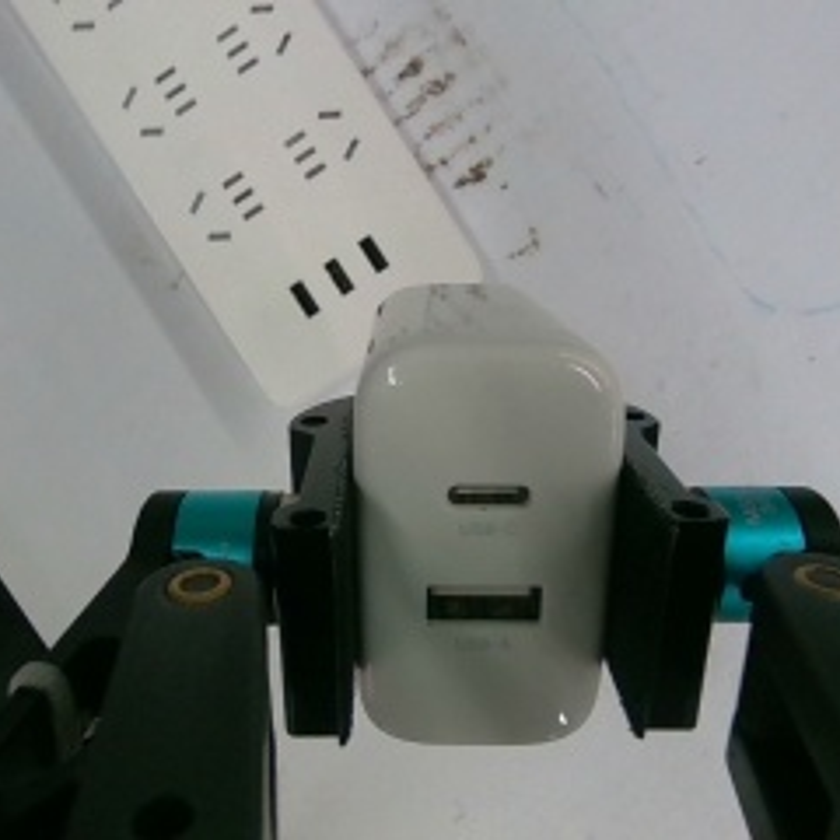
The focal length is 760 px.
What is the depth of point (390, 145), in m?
0.257
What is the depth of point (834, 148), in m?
0.283
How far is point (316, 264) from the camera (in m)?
0.259
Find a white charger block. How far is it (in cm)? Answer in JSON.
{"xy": [488, 407], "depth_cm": 8.5}
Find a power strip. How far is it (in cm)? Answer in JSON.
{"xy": [232, 110], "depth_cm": 25.5}
